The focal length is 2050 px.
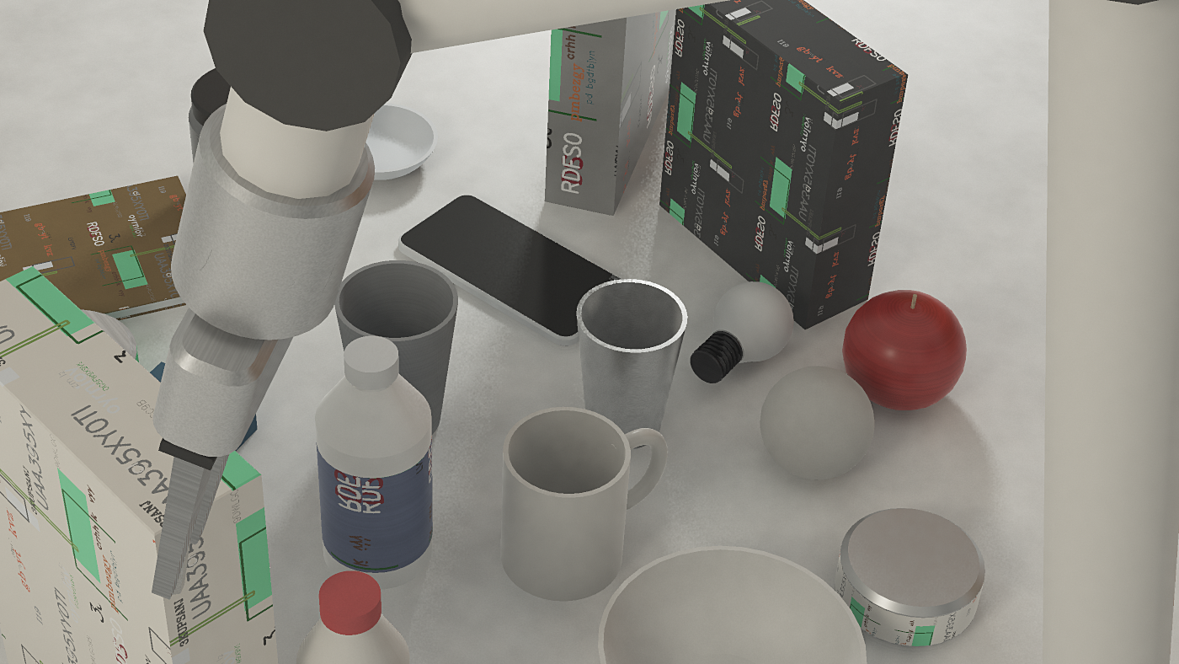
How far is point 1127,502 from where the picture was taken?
703 mm

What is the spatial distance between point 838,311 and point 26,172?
0.594 metres

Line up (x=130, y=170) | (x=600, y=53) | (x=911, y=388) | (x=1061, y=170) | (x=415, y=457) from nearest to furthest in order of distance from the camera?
(x=1061, y=170), (x=415, y=457), (x=911, y=388), (x=600, y=53), (x=130, y=170)

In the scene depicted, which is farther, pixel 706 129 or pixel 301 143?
pixel 706 129

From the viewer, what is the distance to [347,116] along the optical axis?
638mm

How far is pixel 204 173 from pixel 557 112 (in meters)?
0.764

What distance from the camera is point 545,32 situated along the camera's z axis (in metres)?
1.655

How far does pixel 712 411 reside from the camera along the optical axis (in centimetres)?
133.5

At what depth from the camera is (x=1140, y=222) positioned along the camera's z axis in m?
0.626

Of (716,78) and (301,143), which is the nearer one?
(301,143)

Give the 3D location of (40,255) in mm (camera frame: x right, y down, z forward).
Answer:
(-377, -52, 1407)

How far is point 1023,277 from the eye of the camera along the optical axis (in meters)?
1.451

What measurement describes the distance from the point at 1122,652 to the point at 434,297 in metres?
0.621

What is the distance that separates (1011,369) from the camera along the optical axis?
1.379 meters

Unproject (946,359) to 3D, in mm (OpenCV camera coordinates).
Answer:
(226, 17, 1300)

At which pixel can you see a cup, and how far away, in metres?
(629, 372), 1.250 metres

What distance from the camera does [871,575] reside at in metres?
1.188

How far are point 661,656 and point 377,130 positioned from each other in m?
0.533

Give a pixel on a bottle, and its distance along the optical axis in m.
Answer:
(375,468), 1.142 m
